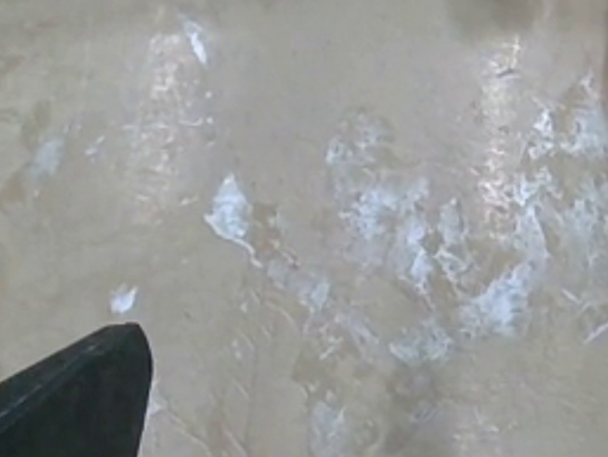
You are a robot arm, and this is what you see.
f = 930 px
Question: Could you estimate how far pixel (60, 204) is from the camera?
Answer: Depth: 34.3 centimeters.

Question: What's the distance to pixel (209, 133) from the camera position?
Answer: 34.7 centimeters, roughly.

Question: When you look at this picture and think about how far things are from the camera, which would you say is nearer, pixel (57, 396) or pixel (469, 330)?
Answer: Pixel (57, 396) is nearer the lens.

